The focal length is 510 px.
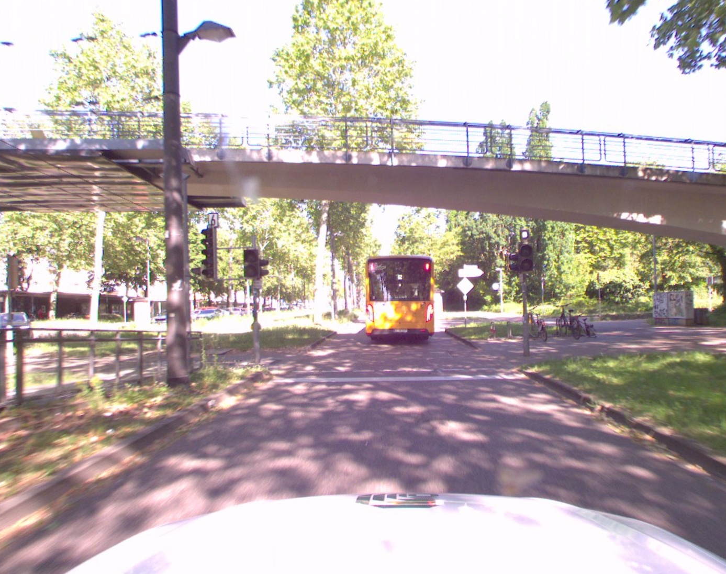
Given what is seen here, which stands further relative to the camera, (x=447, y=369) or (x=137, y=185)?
(x=137, y=185)

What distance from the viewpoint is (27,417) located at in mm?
5914

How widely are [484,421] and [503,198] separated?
10.4 m

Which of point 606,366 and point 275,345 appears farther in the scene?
point 275,345

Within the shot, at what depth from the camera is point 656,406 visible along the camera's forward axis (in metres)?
5.89

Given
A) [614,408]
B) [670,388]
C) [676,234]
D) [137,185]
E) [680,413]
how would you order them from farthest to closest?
[676,234] → [137,185] → [670,388] → [614,408] → [680,413]

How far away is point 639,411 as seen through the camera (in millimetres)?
5949

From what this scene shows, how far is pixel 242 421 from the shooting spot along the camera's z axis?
6.82 meters

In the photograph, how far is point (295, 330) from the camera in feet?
72.8

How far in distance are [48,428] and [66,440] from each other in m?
0.28

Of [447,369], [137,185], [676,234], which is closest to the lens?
[447,369]

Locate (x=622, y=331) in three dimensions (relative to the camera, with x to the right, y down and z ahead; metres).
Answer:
(9.87, 1.66, 18.66)

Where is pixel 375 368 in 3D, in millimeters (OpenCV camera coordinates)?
(327, 1947, 12258)

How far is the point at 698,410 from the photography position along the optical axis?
5.70 m

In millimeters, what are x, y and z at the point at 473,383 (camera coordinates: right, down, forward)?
(2135, 1826, 9556)

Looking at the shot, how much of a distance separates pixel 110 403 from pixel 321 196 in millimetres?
10471

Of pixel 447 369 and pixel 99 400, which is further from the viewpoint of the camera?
pixel 447 369

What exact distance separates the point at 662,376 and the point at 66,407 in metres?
8.66

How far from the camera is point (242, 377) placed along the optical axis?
9867 millimetres

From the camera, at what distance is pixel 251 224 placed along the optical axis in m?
52.7

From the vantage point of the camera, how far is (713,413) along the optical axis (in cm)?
539

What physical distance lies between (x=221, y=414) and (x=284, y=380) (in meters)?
3.18

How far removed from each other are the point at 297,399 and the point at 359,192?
331 inches
